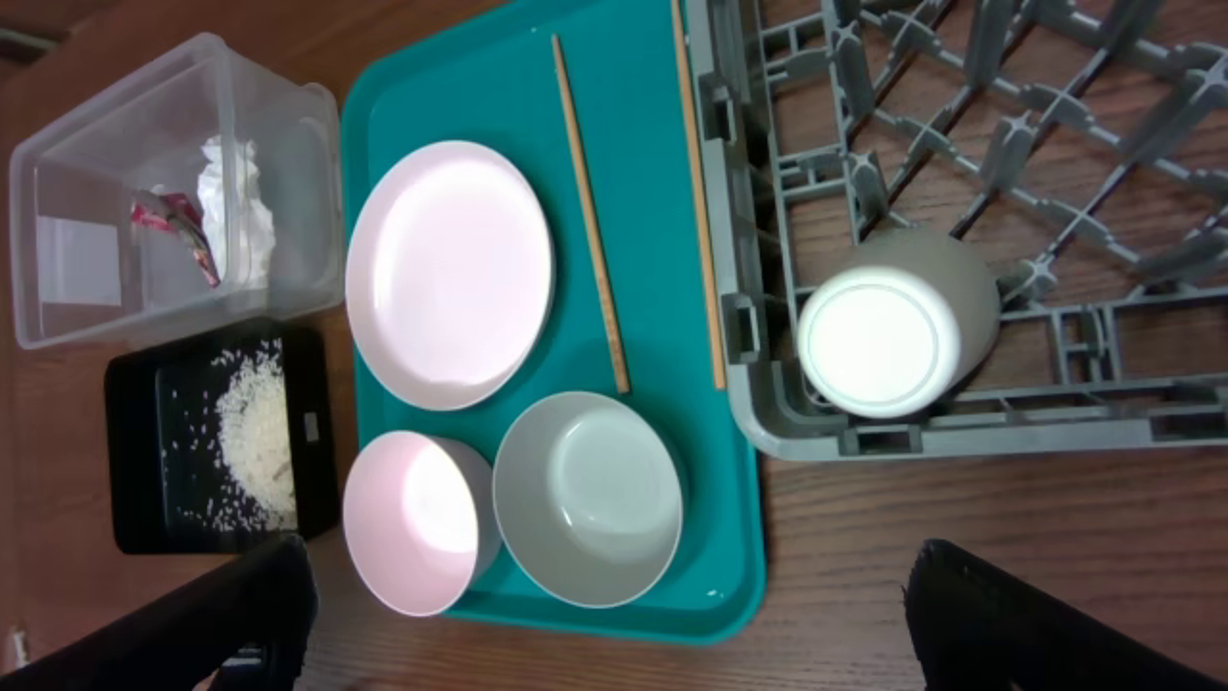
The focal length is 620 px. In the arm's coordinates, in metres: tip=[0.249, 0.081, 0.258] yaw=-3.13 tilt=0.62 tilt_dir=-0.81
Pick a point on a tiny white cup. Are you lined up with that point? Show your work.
Tiny white cup: at (898, 329)
Going straight down, the gripper lands at: (795, 435)
Offset right in the image ≈ 0.037 m
Offset up in the image ≈ 0.042 m
Image right, in the arm's axes = (cos(yaw), sin(yaw)) = (cos(-3.13), sin(-3.13)) = (-1.000, -0.012)
Image up, in the arm's axes = (-sin(yaw), cos(yaw)) = (0.012, -1.000)
Move = offset right × image right + offset up × image up = 0.037 × (-1.000, -0.012) + 0.042 × (0.012, -1.000) = (-0.036, -0.042) m
New position = tip + move = (0.249, 0.081) + (-0.036, -0.042) = (0.213, 0.039) m
Distance to move = √((-0.036)² + (-0.042)²) = 0.055 m
Lined up (within 0.02 m)? 0.055 ≥ 0.02, so no
